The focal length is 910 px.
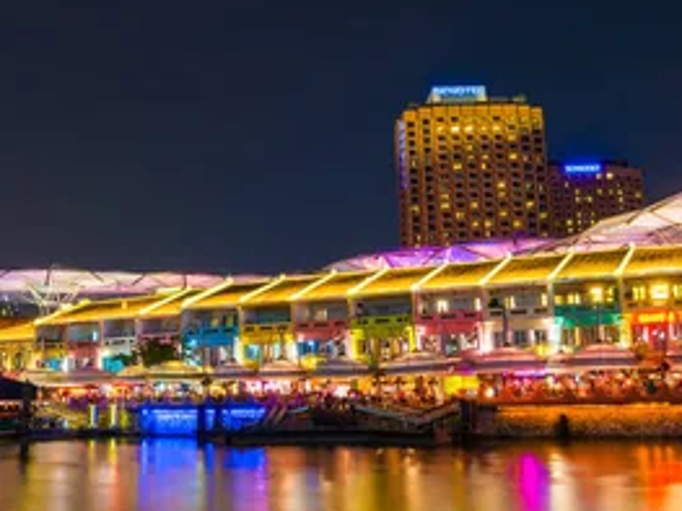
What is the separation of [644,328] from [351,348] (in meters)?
23.3

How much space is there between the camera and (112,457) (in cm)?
4673

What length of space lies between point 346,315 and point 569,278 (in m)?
19.1

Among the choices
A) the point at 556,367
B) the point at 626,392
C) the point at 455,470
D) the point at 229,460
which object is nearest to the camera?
the point at 455,470

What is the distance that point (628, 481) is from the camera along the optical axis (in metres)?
30.7

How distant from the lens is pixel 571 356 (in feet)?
216

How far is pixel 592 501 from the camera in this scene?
25.1 meters

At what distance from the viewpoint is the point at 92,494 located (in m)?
28.7

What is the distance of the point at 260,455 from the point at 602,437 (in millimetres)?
20037

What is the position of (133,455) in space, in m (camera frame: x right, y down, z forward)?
(-11.32, 10.88, 48.77)

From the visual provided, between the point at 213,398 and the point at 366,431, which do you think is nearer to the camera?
the point at 366,431

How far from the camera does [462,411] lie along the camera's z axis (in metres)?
56.5

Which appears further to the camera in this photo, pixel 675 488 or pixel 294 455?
pixel 294 455

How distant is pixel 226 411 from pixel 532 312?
24342 mm

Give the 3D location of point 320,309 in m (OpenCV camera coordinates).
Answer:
(-1.97, 4.81, 80.05)

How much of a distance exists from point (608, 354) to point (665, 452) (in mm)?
20718

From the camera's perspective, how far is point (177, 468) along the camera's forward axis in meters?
40.0

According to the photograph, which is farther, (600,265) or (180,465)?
(600,265)

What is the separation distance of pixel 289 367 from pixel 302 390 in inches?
86.7

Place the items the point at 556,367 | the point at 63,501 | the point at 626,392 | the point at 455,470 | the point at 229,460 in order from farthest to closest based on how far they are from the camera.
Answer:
the point at 556,367 → the point at 626,392 → the point at 229,460 → the point at 455,470 → the point at 63,501

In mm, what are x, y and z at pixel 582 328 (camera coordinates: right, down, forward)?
(17527, 5388, 69259)

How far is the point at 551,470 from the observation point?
3534cm

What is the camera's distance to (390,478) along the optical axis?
33.5 metres
